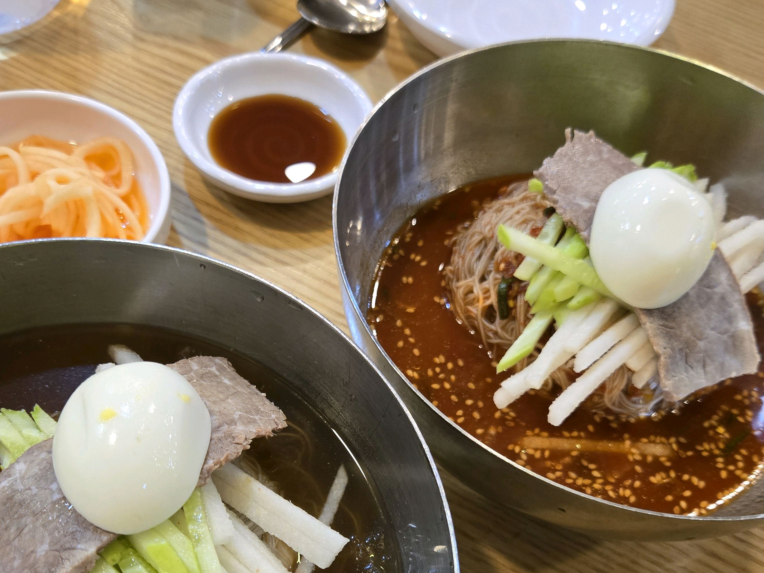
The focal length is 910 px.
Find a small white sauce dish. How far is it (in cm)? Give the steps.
Position in the image: (256, 84)
Edges: (174, 127), (368, 98)
Apparent size = sqrt((368 - 174)**2 + (127 - 98)**2) = 196 px
Actual size ~ 8.9 cm
Depth = focal length * actual size / apparent size = 910 * 8.9 / 196 = 41.3 cm
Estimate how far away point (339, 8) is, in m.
0.455
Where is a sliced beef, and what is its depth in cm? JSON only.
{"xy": [61, 539], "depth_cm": 25.8}
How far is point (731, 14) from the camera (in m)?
0.480
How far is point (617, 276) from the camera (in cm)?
31.7
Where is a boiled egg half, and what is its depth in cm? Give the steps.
Position in the image: (130, 446)
Edges: (98, 524), (163, 364)
Apparent size = sqrt((163 - 98)**2 + (524 - 364)**2) = 173 px
Actual size ~ 4.8 cm
Depth = focal length * actual size / apparent size = 910 * 4.8 / 173 = 25.2 cm
